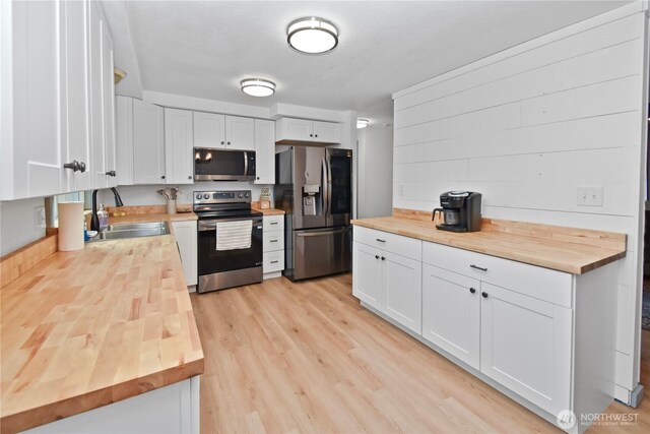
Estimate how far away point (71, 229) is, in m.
1.65
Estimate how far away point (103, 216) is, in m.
2.53
